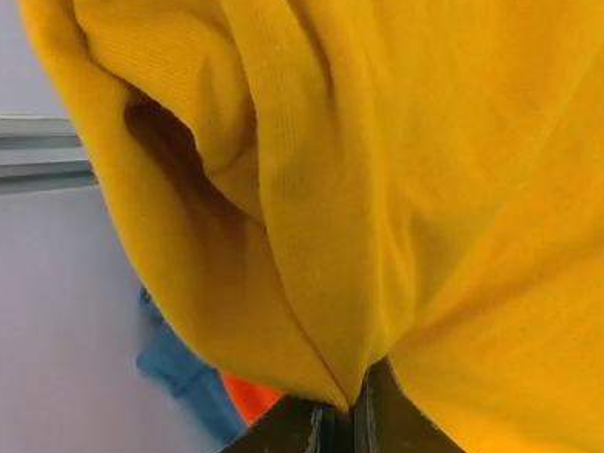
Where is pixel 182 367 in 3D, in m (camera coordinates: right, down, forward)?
(-0.066, 0.079, 0.337)

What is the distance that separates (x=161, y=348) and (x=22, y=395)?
2.87 inches

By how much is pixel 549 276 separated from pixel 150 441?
24.6cm

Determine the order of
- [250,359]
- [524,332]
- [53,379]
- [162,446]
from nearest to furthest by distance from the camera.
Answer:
[250,359], [524,332], [53,379], [162,446]

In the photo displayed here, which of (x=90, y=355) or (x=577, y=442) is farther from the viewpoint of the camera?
(x=90, y=355)

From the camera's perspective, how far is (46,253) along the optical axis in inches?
13.79

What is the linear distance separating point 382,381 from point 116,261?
11.84 inches

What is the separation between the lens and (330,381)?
0.106 m

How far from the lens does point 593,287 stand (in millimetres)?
169

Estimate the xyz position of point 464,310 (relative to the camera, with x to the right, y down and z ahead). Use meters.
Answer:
(0.044, 0.023, 0.160)

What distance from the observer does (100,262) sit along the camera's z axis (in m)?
0.373

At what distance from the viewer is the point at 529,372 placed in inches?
6.55

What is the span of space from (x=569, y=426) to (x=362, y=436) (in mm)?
117

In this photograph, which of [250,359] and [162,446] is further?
[162,446]

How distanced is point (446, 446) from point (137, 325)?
310 millimetres

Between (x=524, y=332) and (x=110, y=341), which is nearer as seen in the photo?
(x=524, y=332)

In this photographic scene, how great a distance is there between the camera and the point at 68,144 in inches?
14.88

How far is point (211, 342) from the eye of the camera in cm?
11.1

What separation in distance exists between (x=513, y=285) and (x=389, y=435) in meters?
0.092

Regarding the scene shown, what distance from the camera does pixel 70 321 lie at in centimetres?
33.6

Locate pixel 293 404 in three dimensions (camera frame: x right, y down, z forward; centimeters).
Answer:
(-0.1, 3.0, 10.0)

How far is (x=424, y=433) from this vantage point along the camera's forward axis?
0.084 metres

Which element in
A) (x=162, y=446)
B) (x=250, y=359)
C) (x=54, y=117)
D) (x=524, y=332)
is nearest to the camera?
(x=250, y=359)
